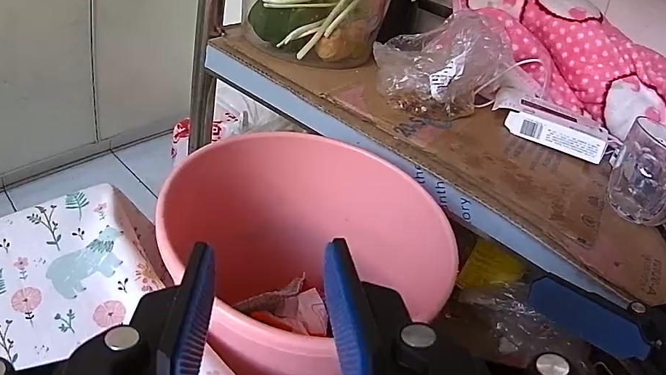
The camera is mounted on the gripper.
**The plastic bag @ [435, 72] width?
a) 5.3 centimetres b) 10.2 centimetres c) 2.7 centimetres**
b)

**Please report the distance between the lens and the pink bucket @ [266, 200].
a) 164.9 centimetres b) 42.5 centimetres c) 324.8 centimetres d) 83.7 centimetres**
b)

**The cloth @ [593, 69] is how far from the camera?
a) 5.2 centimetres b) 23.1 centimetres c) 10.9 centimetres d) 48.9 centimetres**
d)

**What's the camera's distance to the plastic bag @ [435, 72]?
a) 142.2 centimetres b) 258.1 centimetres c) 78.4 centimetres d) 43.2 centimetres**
d)

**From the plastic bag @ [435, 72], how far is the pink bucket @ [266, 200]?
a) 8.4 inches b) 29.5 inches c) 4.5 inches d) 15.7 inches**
a)

